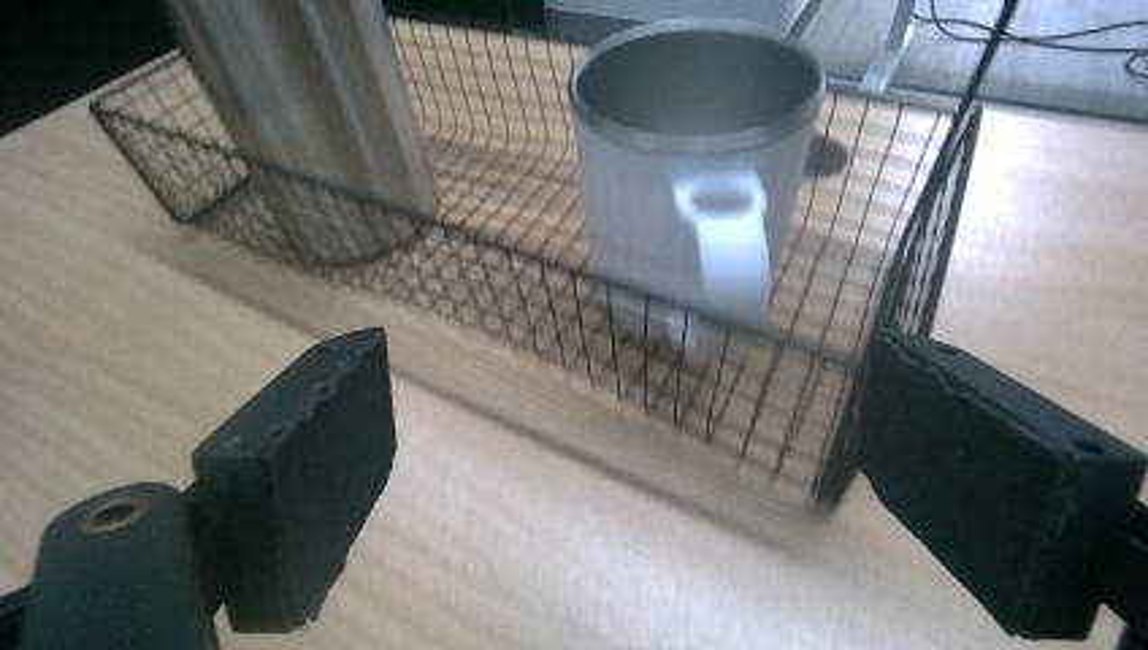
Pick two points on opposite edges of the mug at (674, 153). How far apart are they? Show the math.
True size ≈ 7.7 cm
Edges: (575, 128), (796, 184)
Size in the image = √((796 - 575)² + (184 - 128)²) = 228 px
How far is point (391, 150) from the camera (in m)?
0.284
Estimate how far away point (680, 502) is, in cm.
21.2
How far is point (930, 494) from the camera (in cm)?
8.1
